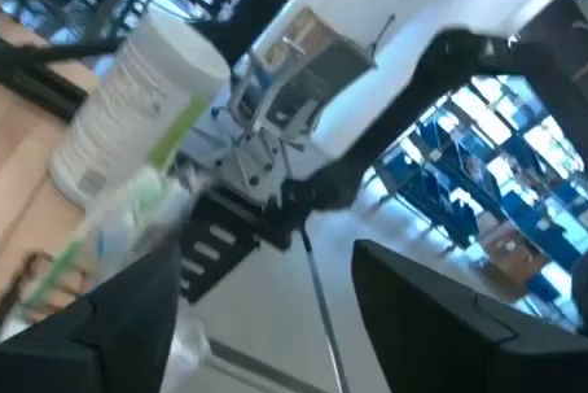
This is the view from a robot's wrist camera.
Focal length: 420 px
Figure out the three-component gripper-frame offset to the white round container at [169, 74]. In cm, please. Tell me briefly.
7.1 cm to the left, 1.2 cm up and 30.4 cm forward.
